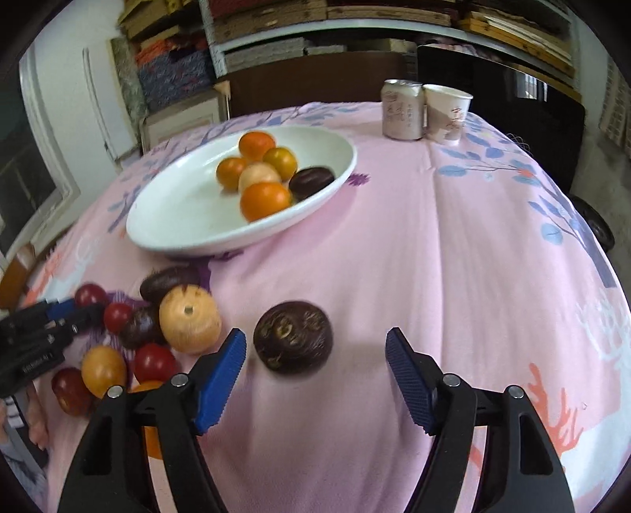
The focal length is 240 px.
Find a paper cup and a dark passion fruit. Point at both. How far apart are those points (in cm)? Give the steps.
Paper cup: pixel (448, 104), depth ≈ 23.4 cm
Dark passion fruit: pixel (292, 334), depth ≈ 10.9 cm
Gap in the image plane ≈ 31.2 cm
Depth gap = 23.4 - 10.9 = 12.5 cm
Total distance = √(gap in the image plane² + depth gap²) = √(31.2² + 12.5²) = 33.6 cm
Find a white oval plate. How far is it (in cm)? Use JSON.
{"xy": [182, 214], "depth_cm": 23.2}
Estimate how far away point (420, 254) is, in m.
0.164
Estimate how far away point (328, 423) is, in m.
0.103
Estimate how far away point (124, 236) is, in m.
0.242
